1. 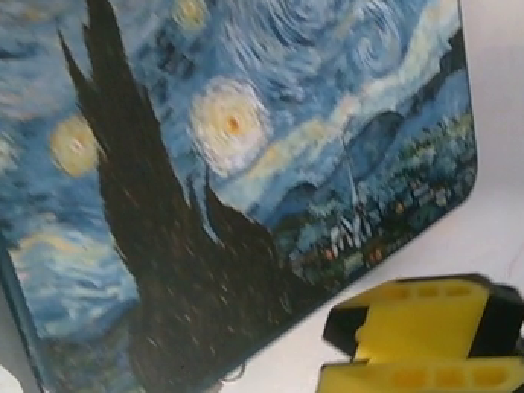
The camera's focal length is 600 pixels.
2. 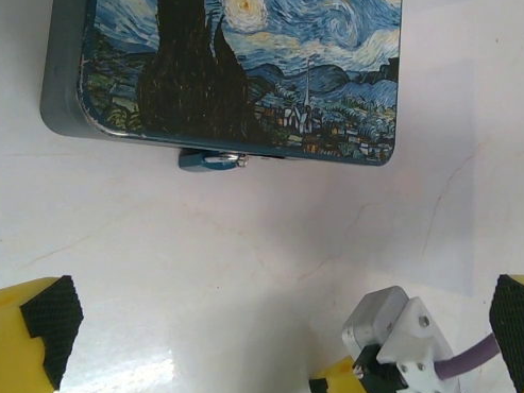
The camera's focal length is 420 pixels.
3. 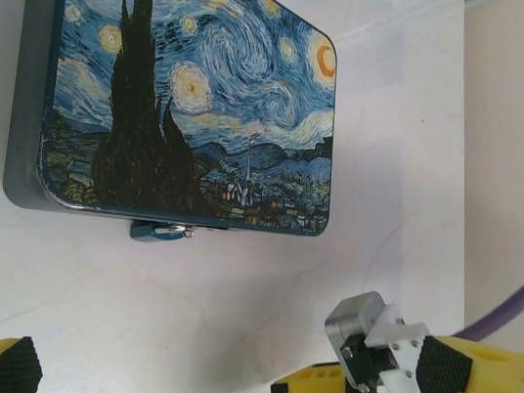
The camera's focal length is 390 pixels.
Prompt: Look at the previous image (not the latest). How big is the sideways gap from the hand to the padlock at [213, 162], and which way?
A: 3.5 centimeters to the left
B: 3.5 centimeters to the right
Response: A

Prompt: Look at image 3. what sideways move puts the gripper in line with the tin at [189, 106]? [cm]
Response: 1.6 centimeters to the left

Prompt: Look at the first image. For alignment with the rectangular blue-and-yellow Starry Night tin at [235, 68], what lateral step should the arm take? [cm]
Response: 0.9 centimeters to the left

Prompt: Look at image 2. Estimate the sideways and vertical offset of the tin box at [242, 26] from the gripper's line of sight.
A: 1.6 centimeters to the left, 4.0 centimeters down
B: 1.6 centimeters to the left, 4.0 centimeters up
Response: B

